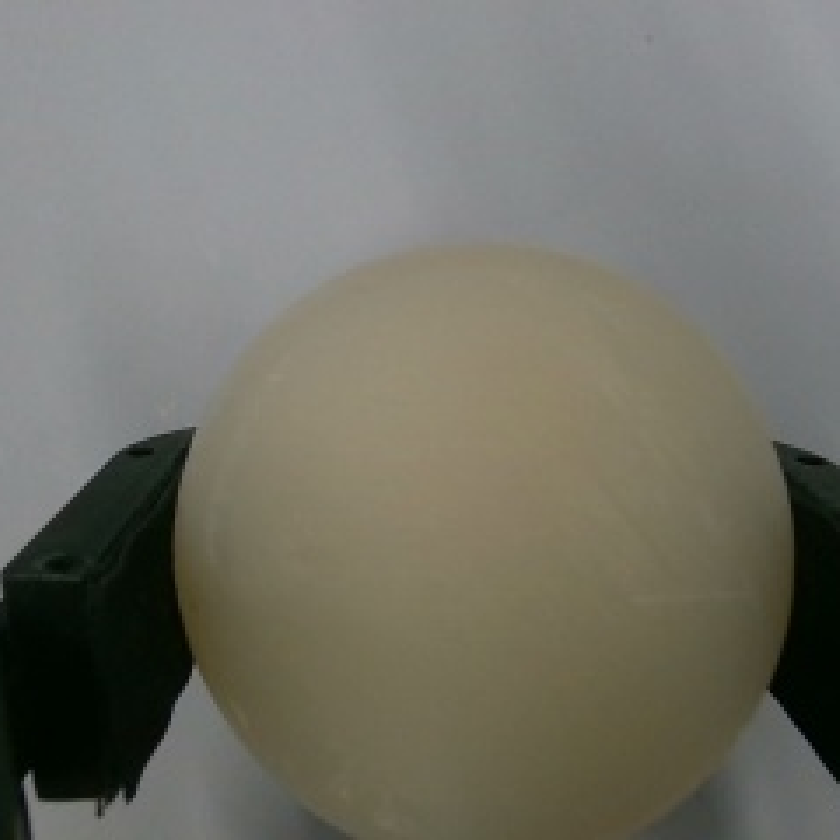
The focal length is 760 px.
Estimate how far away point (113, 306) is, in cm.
11.3
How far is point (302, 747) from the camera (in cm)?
7.2
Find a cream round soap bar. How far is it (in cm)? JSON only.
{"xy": [484, 512], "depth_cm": 6.8}
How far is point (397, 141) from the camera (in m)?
0.114
